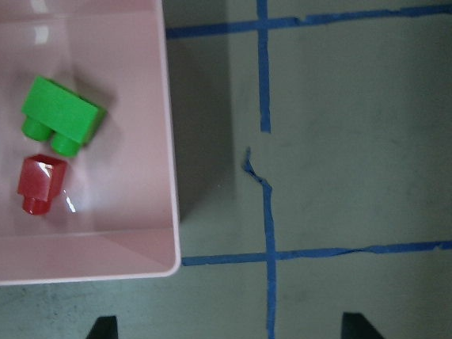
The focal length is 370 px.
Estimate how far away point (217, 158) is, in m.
0.379
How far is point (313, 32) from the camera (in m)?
0.354
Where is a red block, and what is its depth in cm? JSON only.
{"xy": [43, 172], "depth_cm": 35.2}
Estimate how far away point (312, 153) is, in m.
0.376
